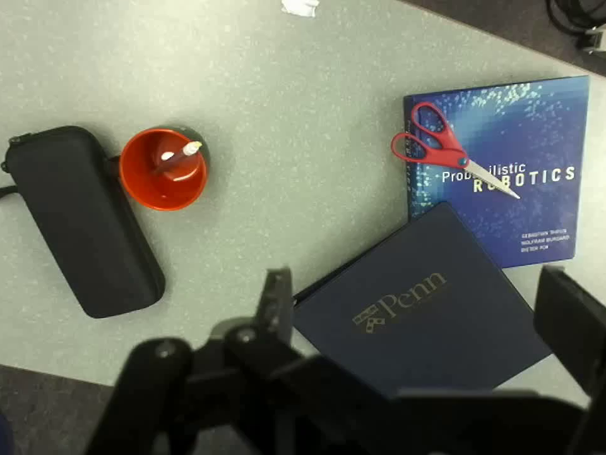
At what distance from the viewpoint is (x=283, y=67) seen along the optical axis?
21.28 inches

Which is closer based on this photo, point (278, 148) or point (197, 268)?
point (278, 148)

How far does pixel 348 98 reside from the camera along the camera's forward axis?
0.56 metres

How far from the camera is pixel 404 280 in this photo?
1.884 ft

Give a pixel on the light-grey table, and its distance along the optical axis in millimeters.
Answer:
[289, 120], 562 millimeters

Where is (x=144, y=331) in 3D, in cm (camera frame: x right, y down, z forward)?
(-22.2, 14.5, 65.8)

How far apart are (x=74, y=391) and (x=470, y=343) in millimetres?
1405

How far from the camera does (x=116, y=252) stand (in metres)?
0.55

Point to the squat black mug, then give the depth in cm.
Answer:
[168, 191], 54.6 cm

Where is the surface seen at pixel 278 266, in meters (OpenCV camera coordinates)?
(-0.034, 0.053, 0.631)

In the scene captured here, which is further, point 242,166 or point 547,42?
point 547,42

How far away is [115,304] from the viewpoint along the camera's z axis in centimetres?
57.8

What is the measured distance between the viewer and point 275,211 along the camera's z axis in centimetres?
60.3

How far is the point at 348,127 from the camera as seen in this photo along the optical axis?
56.8 centimetres

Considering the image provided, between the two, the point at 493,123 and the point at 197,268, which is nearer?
the point at 493,123

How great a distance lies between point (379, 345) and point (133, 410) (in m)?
0.54

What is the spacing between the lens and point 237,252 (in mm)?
621

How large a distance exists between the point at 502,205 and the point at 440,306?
0.15 meters

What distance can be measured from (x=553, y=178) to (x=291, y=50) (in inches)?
13.75
